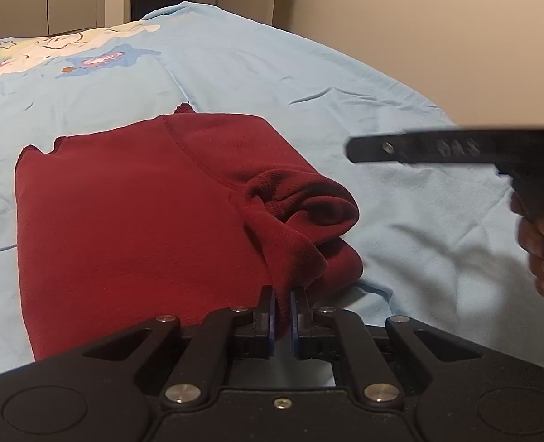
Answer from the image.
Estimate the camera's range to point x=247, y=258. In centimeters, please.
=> approximately 18.4 centimeters
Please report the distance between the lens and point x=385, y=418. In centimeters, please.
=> approximately 5.2 centimeters
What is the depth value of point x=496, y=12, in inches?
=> approximately 40.2 inches
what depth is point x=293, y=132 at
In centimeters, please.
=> approximately 41.3 centimeters
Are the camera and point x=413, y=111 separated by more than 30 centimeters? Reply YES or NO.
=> YES
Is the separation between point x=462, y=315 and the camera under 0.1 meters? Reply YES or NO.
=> NO
